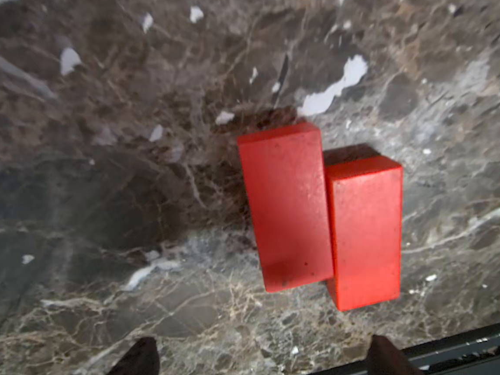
1. I need the distance from the fingertips to the red block at (281, 155).
Around 61mm.
